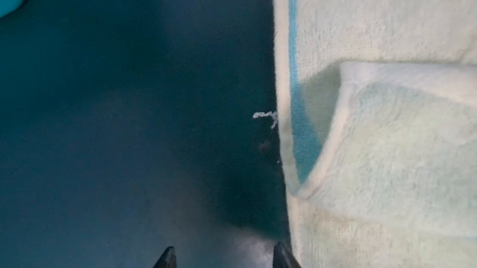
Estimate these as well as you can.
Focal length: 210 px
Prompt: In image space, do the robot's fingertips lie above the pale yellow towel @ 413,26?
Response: no

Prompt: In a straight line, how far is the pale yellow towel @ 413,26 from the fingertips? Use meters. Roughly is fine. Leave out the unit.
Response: 0.12

